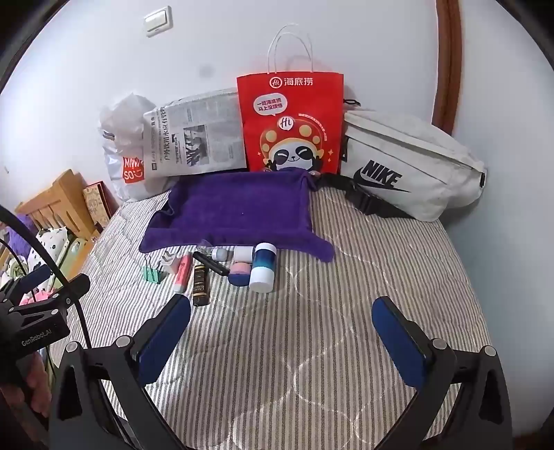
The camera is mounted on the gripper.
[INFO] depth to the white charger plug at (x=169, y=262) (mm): 338
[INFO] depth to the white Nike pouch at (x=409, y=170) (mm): 359
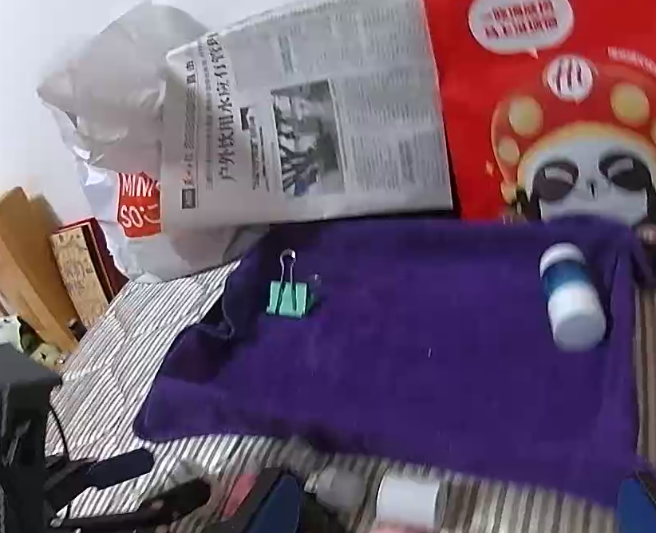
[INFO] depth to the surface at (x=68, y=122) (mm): 403
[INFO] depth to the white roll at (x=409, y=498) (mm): 227
